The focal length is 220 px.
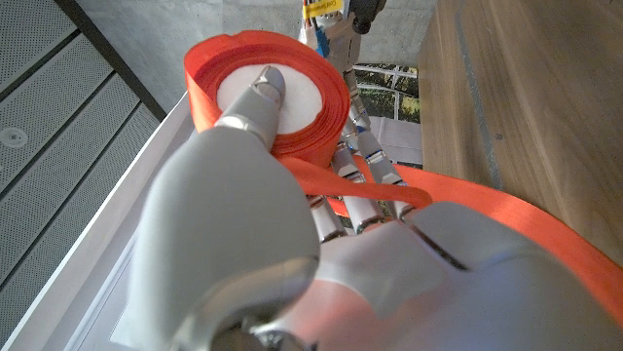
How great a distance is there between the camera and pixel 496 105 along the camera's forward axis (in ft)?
1.17

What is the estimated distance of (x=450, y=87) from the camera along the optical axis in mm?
538

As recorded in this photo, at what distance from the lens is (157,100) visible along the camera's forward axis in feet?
4.81

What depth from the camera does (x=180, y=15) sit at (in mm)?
950

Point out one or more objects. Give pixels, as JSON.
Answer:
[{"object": "core", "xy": [300, 101]}]

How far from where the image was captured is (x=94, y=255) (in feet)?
1.83

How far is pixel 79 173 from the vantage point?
1.09m

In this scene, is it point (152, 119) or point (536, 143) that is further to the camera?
point (152, 119)

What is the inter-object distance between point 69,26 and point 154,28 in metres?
0.37

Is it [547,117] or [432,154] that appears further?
[432,154]

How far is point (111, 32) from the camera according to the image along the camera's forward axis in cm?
110.4

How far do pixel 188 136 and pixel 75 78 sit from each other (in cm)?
81.4

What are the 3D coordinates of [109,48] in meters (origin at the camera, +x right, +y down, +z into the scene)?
(-1.052, -0.651, 1.156)

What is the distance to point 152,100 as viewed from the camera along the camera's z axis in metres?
1.43

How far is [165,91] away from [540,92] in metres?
1.67

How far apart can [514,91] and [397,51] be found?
2.204ft

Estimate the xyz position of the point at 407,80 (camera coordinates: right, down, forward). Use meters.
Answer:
(0.392, -0.360, 0.844)

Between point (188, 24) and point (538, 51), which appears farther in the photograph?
point (188, 24)
